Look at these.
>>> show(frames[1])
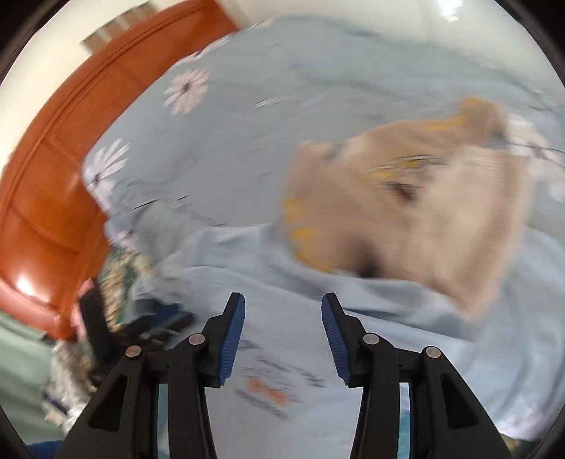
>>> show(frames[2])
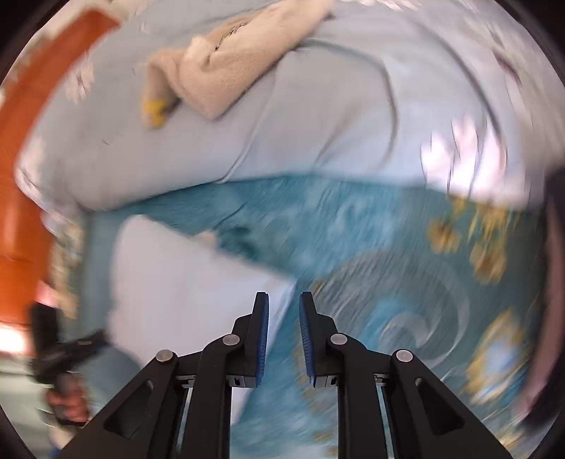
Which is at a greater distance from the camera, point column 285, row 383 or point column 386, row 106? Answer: point column 285, row 383
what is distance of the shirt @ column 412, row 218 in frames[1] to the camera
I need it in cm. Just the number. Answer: 22.0
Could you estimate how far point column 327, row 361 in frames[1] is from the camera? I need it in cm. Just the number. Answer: 21.6
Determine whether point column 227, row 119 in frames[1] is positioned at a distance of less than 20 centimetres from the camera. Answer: no
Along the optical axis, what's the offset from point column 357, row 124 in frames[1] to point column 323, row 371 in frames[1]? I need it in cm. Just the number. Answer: -15.7
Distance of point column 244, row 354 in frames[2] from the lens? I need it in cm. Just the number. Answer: 7.5
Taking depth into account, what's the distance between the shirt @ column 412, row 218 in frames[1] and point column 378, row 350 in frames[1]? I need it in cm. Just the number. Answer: 20.2
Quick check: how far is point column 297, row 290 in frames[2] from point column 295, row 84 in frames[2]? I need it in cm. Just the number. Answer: 18.2
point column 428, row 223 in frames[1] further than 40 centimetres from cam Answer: no
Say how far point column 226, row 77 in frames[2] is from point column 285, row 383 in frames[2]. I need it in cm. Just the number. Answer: 30.7
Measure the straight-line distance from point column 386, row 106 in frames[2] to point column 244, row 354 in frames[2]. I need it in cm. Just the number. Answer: 17.6
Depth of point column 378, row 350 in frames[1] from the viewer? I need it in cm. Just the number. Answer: 7.0
